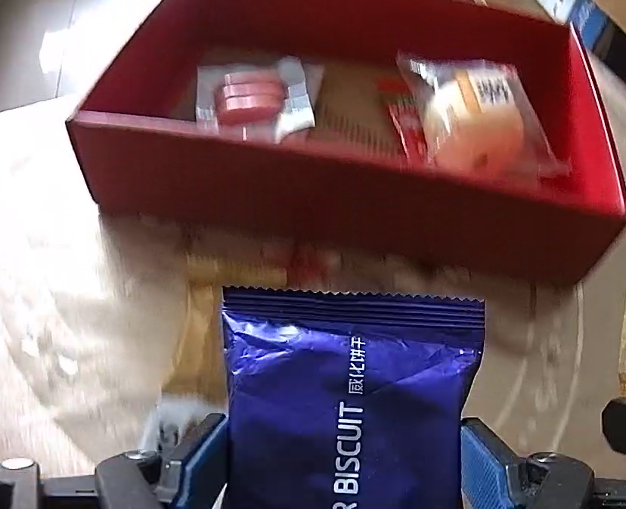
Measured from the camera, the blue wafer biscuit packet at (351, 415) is 13.6 cm away.
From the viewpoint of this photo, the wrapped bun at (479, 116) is 29.2 cm away.
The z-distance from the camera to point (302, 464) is 13.1 cm.
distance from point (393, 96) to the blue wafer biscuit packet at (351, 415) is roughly 27.3 cm
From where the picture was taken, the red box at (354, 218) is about 27.6 cm away.
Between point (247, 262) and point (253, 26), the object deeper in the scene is point (253, 26).
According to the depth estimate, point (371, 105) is 36.4 cm from the camera.
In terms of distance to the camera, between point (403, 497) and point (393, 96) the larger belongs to point (393, 96).
